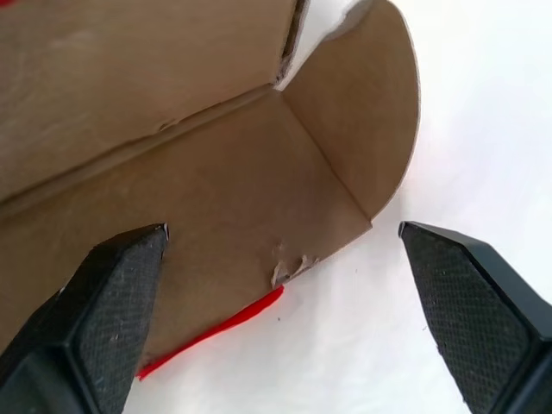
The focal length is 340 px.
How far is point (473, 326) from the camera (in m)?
0.069
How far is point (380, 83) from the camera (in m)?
0.100
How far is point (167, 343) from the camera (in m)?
0.097
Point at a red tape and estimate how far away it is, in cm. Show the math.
Location: (255, 308)
Endpoints: (138, 378), (283, 291)
Size in pixels = √((283 - 138)² + (378 - 291)²) = 169 px
Physical size ≈ 4.8 cm
Depth = focal length × physical size / size in pixels = 340 × 4.8 / 169 = 9.7 cm
